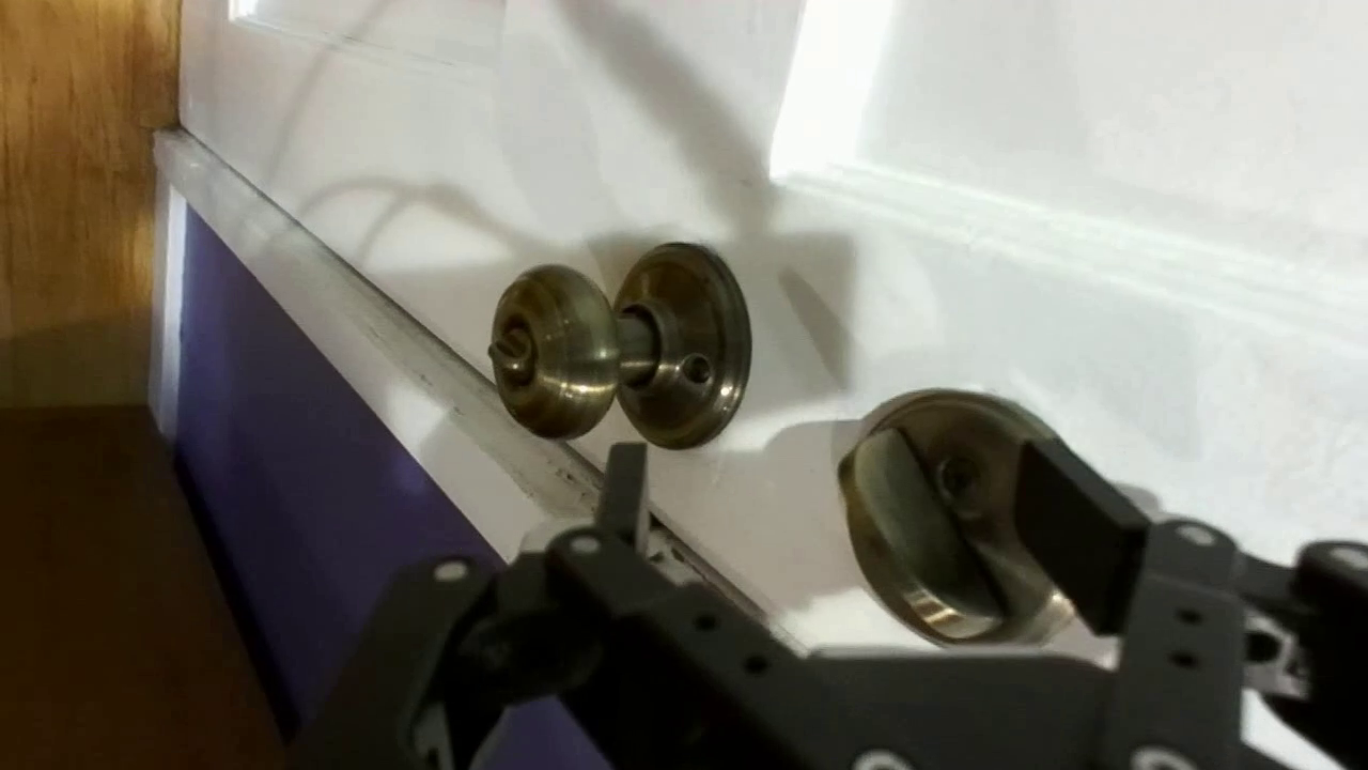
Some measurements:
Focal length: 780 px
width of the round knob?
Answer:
3.7 cm
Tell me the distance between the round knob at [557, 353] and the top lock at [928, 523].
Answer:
10.7 cm
